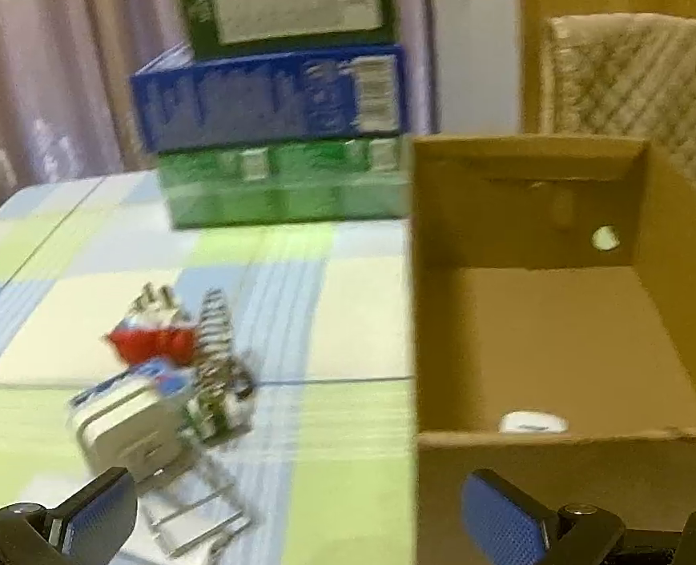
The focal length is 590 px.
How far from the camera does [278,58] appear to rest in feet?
1.798

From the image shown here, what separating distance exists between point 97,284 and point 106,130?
1192mm

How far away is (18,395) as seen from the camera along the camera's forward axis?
1.455ft

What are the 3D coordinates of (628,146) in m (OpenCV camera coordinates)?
(0.238, -0.118, 0.463)

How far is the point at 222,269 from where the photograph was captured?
58.5cm

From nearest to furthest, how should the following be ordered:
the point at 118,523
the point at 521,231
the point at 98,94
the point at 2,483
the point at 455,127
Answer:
the point at 118,523, the point at 2,483, the point at 521,231, the point at 455,127, the point at 98,94

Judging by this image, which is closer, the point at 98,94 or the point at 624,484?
the point at 624,484

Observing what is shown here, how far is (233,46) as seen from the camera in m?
0.547

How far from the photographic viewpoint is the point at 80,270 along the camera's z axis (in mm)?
613

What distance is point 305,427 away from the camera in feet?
1.308

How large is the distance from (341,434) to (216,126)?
1.156ft

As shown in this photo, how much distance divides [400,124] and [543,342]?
258 mm

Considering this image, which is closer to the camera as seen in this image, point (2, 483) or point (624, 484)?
point (624, 484)

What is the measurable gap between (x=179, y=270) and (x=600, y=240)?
408 millimetres

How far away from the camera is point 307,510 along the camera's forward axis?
33.9 cm

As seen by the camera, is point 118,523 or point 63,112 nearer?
point 118,523

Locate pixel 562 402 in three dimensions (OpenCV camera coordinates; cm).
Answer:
(15.1, 8.1, 39.6)

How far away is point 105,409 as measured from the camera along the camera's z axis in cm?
33.7

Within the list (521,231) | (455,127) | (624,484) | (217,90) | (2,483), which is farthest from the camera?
(455,127)

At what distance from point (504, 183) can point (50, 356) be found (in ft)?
1.392

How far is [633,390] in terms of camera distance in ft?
1.305

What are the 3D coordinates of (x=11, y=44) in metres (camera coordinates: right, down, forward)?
(-0.951, -0.715, 1.446)

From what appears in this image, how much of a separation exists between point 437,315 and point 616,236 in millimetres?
190
